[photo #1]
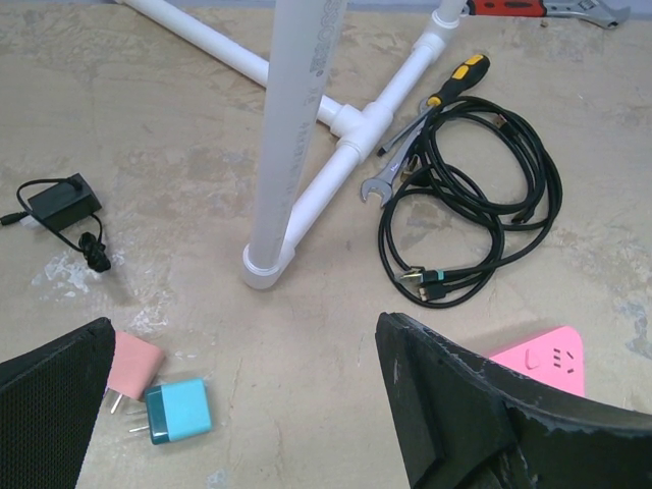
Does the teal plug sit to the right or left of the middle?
left

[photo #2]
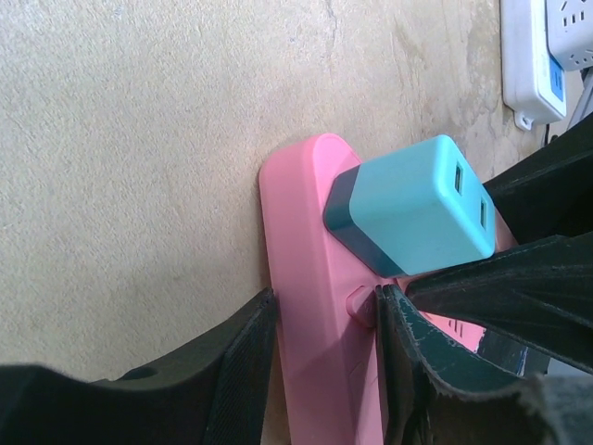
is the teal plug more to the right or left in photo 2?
right

